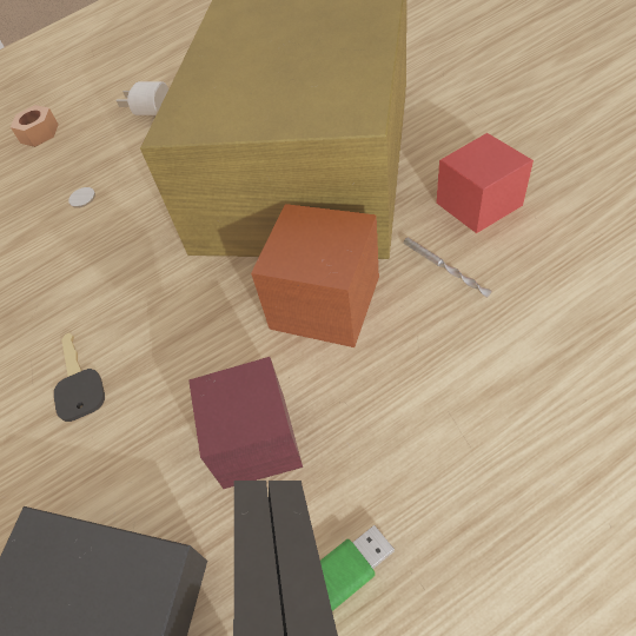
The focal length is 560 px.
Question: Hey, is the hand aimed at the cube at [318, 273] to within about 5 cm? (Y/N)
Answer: N.

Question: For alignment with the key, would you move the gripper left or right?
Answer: left

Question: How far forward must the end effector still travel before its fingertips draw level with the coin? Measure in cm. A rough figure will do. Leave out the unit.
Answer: 28

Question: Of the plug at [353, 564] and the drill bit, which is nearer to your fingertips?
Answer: plug

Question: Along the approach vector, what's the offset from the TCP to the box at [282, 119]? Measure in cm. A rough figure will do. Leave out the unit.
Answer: 14

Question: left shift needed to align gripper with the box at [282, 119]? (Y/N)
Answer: N.

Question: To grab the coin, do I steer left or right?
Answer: left

